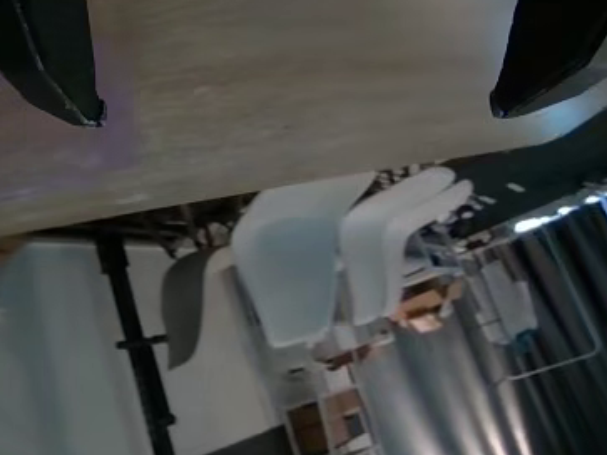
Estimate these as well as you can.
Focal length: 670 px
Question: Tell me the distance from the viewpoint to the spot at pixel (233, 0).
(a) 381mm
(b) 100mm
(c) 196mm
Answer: a

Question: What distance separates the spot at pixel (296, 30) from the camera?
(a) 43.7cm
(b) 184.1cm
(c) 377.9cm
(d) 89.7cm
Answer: a

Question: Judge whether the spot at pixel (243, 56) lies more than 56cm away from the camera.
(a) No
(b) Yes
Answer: a

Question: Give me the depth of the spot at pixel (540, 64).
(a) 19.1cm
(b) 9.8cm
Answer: b

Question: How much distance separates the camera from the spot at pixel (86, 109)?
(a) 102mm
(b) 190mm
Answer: a

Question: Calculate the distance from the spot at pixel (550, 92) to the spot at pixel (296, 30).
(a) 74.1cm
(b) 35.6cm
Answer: b

